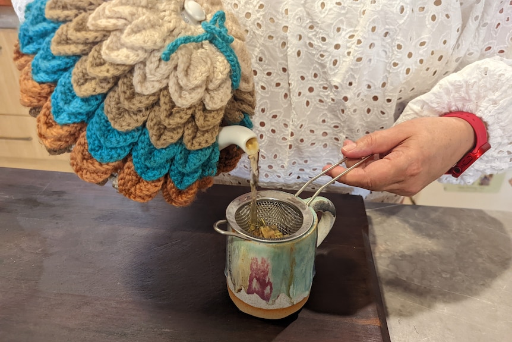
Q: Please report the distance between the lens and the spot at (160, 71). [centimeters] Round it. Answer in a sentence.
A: The spot at (160, 71) lies at roughly 41 cm from the camera.
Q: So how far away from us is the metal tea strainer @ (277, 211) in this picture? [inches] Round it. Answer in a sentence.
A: Relative to the camera, the metal tea strainer @ (277, 211) sits at a depth of 21 in.
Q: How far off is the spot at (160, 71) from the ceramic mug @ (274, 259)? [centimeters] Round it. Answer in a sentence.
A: The distance of the ceramic mug @ (274, 259) from the spot at (160, 71) is about 18 cm.
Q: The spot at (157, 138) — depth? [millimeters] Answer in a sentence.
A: The camera sees the spot at (157, 138) at a depth of 430 mm.
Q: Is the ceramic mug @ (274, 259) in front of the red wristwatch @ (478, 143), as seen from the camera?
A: Yes
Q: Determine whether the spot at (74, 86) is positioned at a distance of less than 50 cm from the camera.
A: Yes
